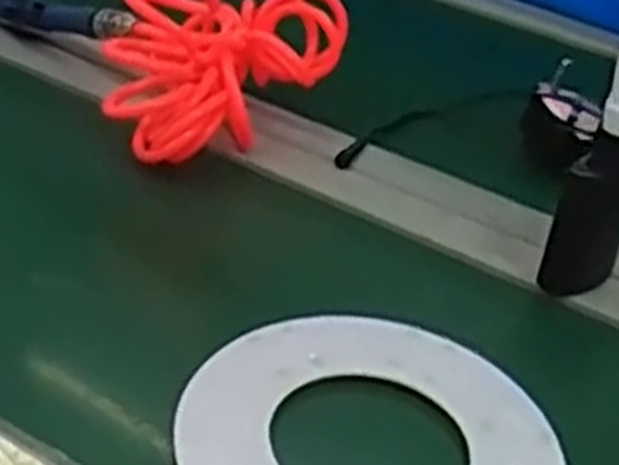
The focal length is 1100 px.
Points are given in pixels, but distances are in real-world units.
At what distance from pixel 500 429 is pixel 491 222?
8.21 inches

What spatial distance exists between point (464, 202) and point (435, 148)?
0.419ft

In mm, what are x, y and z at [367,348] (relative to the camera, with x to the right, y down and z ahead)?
(32, 65, 621)

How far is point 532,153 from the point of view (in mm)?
876

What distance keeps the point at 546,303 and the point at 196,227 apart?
0.805ft

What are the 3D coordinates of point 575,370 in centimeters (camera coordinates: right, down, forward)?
(16.8, 8.8, 71.1)

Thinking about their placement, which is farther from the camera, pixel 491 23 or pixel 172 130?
pixel 491 23

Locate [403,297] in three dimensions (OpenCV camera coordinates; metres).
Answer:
(0.063, 0.044, 0.747)

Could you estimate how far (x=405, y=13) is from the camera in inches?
44.89

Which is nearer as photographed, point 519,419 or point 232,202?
point 519,419

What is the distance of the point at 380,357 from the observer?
616 mm

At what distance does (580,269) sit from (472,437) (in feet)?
0.558

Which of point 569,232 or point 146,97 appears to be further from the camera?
point 146,97

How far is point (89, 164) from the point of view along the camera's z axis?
0.762 meters

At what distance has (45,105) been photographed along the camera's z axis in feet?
2.487

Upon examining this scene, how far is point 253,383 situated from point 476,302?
197 mm

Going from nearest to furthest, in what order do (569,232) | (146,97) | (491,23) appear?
1. (569,232)
2. (146,97)
3. (491,23)

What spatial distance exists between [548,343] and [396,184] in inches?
6.29

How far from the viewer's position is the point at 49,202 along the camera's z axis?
2.469 ft

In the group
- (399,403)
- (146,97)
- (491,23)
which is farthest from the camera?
(491,23)

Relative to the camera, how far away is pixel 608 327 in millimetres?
698

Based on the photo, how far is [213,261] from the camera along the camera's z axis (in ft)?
2.533

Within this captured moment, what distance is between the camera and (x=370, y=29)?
115.4 centimetres
